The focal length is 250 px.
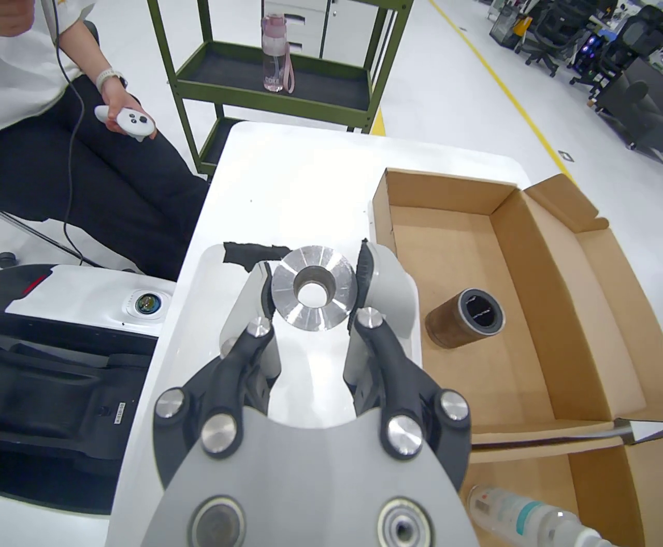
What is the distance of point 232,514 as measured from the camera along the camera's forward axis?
44mm

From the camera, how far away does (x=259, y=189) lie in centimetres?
39.0

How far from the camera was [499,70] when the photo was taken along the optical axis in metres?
2.34

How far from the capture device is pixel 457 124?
5.491ft

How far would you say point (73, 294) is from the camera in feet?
1.61

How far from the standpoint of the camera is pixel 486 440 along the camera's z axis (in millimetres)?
195

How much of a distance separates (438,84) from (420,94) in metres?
0.30

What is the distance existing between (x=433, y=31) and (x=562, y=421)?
3.77 metres

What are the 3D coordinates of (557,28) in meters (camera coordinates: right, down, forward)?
(2.620, -2.618, 2.392)

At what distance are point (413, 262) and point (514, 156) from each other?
1811 millimetres

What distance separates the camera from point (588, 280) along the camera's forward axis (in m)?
0.34

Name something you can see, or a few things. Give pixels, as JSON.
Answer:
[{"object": "silver metal ring", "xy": [313, 296]}, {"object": "clear plastic tray", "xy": [311, 373]}]

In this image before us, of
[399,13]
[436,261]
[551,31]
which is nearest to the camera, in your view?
[436,261]

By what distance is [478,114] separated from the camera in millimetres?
1791

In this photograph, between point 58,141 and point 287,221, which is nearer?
point 287,221

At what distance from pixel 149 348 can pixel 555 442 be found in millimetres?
664

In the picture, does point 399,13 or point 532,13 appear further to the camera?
point 532,13

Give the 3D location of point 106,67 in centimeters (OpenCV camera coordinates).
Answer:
(-45.1, -40.3, 46.9)
